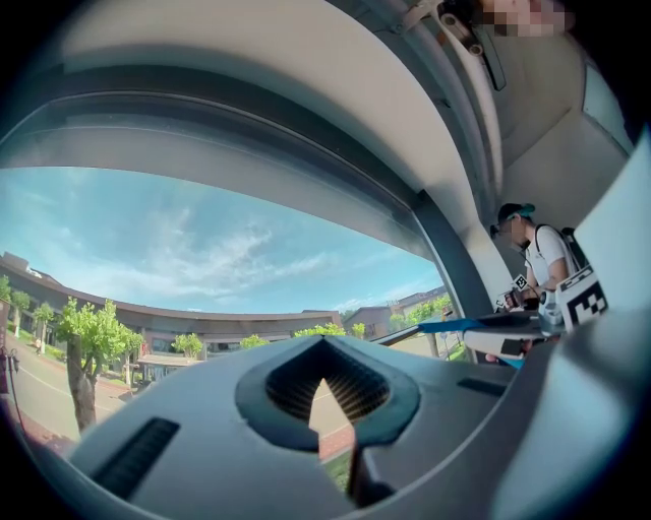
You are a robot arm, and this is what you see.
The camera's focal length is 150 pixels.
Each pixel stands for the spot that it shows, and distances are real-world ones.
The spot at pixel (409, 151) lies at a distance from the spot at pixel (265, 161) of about 55.1cm.
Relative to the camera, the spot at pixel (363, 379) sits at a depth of 6.5cm.
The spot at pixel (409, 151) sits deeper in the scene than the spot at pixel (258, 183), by 6.9cm.
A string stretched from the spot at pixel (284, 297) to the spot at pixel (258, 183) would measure 34.5cm.
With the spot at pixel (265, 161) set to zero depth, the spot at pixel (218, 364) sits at -37.8cm.
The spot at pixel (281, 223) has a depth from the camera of 44.4cm.
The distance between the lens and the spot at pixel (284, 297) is 41.0cm.
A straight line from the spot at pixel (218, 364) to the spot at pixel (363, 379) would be 7.3cm long.
